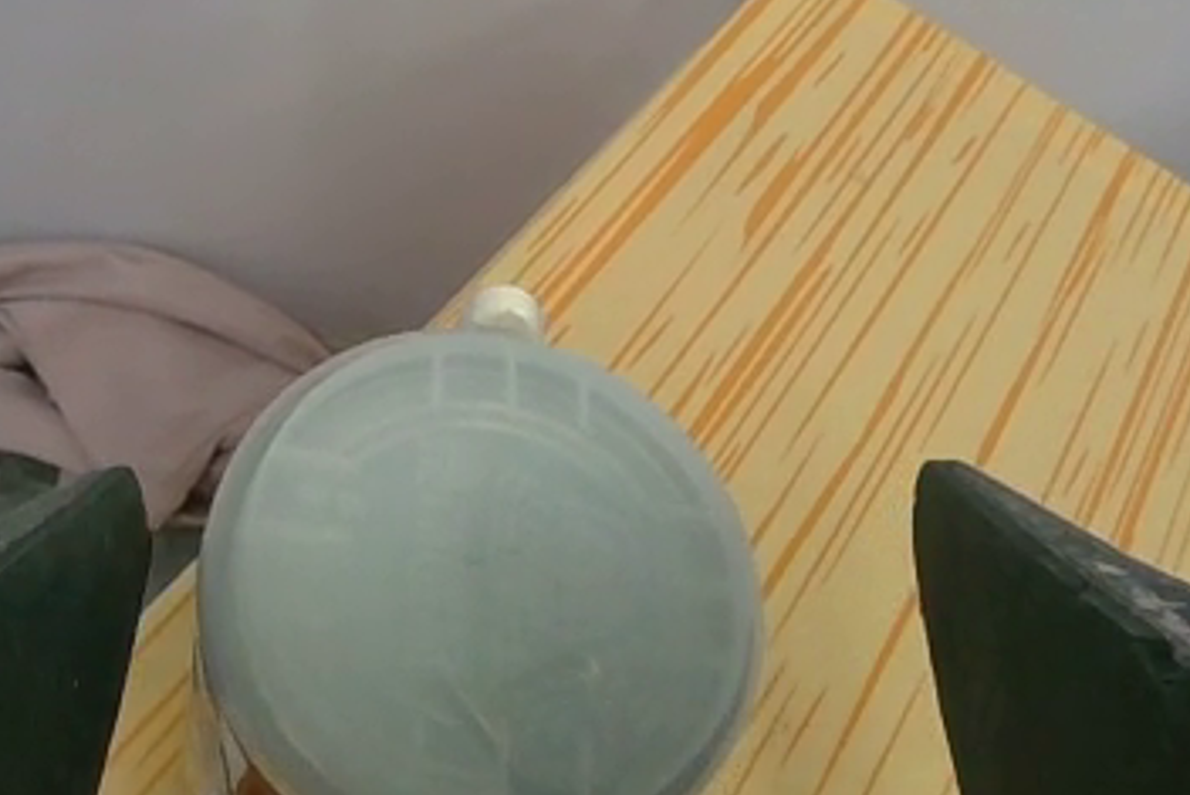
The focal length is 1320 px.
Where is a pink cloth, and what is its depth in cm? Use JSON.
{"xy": [92, 353], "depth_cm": 59.7}
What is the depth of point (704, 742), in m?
0.147
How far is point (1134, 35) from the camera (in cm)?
55.1
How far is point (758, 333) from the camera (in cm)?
36.3
